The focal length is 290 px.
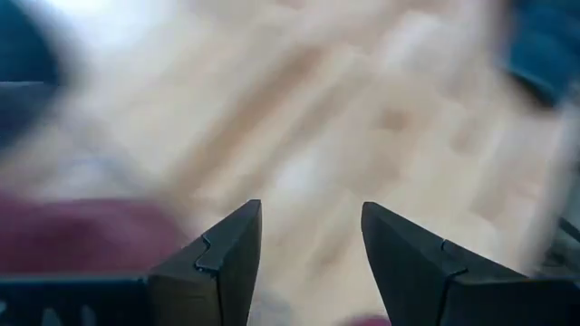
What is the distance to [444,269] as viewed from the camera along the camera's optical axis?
0.200ft

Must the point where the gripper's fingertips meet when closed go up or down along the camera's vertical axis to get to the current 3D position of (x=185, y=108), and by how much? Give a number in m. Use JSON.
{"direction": "up", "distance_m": 0.081}

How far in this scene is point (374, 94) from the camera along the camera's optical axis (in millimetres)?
380

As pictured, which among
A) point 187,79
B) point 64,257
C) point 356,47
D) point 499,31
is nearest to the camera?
point 64,257

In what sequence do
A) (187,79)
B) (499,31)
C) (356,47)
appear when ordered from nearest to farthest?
(187,79), (356,47), (499,31)

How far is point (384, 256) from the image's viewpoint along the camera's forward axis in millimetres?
87

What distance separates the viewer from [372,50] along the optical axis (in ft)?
1.31

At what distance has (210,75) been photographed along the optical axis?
0.33 m

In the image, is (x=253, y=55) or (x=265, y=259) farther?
(x=253, y=55)

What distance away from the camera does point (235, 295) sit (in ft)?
0.23

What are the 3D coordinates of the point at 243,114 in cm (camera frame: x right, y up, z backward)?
(-5.5, 5.8, -32.9)

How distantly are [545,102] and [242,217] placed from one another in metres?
0.56

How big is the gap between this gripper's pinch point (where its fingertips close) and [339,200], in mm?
224

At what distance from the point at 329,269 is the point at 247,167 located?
0.448 feet

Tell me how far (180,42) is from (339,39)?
0.20 metres

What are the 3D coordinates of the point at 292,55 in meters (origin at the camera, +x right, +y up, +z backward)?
(0.000, 0.138, -0.365)

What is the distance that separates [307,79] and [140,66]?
189mm

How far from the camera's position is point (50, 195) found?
263 millimetres

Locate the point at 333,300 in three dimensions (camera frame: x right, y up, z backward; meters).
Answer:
(0.042, -0.137, -0.298)

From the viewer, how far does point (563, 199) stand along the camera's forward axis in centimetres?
40.8

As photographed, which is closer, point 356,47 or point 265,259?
point 265,259

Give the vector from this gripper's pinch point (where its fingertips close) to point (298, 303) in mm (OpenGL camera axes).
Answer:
(-4, -117, -180)

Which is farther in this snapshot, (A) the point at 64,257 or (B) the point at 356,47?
(B) the point at 356,47

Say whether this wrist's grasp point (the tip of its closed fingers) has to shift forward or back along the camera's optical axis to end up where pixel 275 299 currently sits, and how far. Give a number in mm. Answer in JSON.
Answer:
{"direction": "forward", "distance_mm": 176}

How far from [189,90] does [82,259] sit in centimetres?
19.2

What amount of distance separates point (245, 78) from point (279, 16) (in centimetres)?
10.4

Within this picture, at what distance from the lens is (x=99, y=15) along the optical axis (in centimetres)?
31.9
